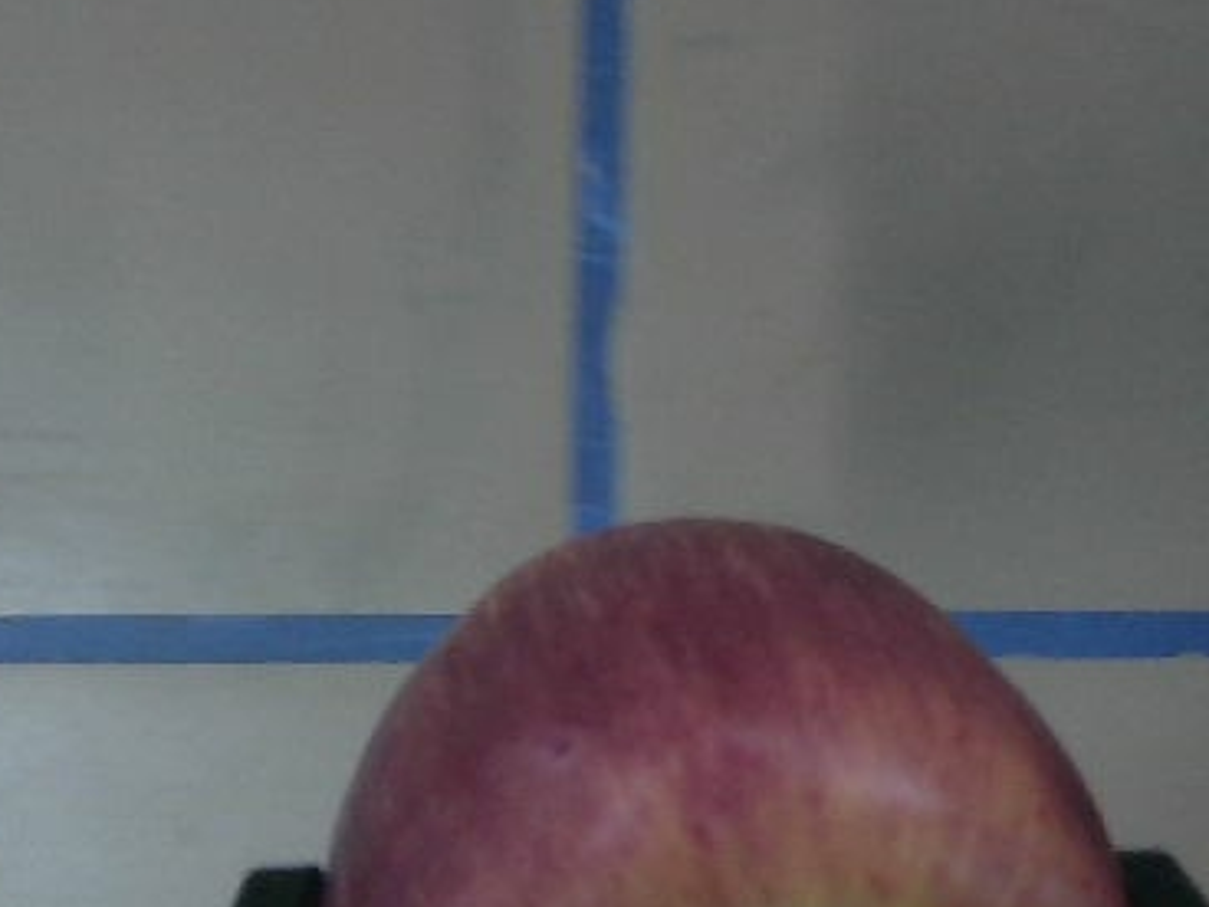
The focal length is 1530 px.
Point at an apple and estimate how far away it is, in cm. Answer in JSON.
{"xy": [717, 862], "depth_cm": 13.2}
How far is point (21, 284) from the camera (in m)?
0.30
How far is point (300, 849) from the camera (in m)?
0.31
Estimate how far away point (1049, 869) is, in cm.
13.6
